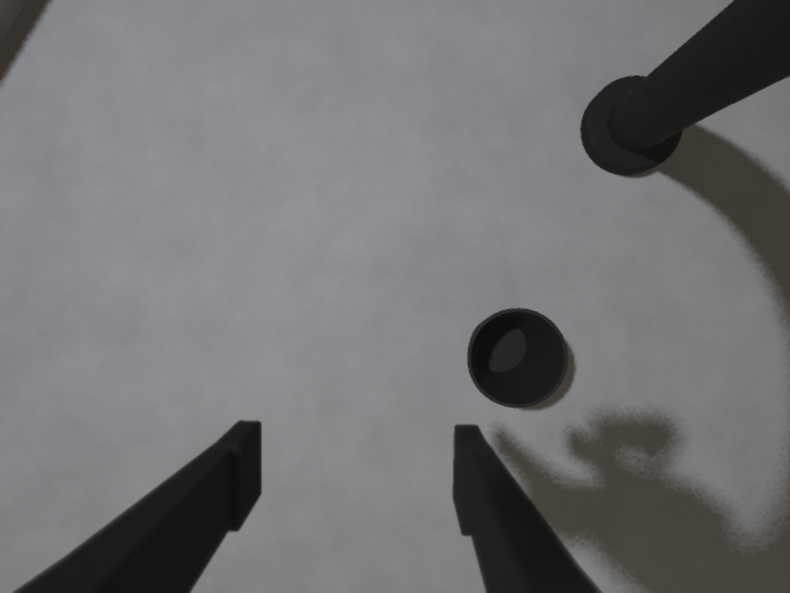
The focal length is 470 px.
Compared with the jaws, is the cup @ [517, 357] on the left or the right? Format: JSON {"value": "right"}
How much lateral travel brings the tool tip in line with the spot at pixel [356, 279]? In inches, please. Format: JSON Count right as positive. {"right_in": -1.2}
What's the distance between the gripper's fingertips and the spot at pixel [359, 216]? In inches, please. Format: JSON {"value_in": 14.6}
How far forward along the gripper's axis does the cup @ [517, 357] sit relative to the gripper's fingertips? In inches, please. Format: JSON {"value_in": 13.4}
Distance, please: fingertips to the spot at pixel [361, 586]. In inches, please. Format: JSON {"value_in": 17.2}
how far in front of the tool tip is the spot at pixel [356, 279], along the approach
In inches, please. Format: JSON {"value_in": 13.9}
